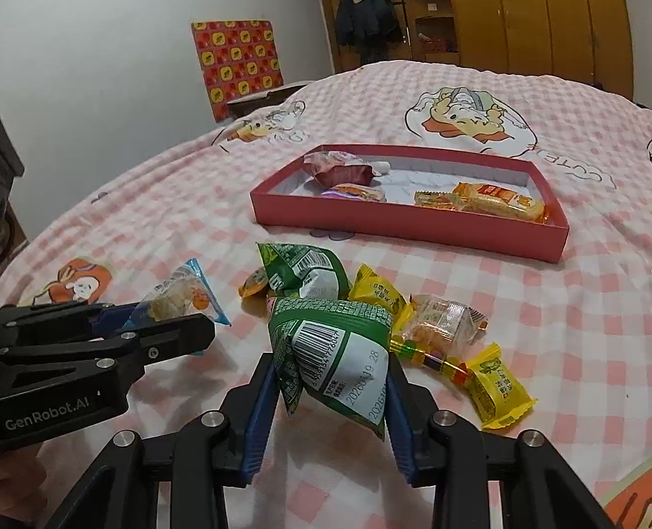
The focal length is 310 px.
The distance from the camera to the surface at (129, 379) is 9.2 cm.
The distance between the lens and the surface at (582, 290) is 15.9 cm.
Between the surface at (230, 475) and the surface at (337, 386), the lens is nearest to the surface at (230, 475).
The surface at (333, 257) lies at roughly 18.9 cm from the camera.
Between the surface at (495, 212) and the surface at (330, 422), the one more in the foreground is the surface at (330, 422).
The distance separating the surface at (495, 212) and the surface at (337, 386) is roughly 22.6 cm.
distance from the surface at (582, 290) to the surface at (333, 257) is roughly 17.9 cm
